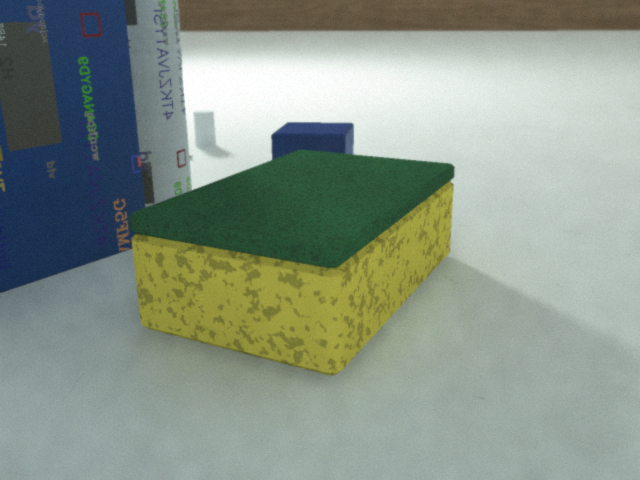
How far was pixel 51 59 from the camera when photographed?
23.5cm

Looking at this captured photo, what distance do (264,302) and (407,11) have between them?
3412 mm

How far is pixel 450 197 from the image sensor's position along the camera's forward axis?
0.26 meters

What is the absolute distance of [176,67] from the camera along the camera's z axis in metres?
0.32

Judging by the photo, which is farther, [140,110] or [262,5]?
[262,5]

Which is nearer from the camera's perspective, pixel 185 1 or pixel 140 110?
pixel 140 110

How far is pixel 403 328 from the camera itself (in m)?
0.21

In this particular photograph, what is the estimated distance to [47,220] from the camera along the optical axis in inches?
9.68

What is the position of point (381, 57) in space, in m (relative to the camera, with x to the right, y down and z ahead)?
(0.136, -0.403, 1.441)

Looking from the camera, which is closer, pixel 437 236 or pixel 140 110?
pixel 437 236

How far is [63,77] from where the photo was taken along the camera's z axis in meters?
0.24

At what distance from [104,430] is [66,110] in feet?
0.44

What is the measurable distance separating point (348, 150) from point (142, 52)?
0.11m

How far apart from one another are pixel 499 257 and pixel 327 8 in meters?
3.43

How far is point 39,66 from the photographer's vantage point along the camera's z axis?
9.13 inches

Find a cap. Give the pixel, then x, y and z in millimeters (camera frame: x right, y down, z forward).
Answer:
[204,128], at (-86, -83, 487)

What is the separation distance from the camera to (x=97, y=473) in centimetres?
14.4

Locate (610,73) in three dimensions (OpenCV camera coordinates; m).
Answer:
(0.456, -0.262, 1.026)
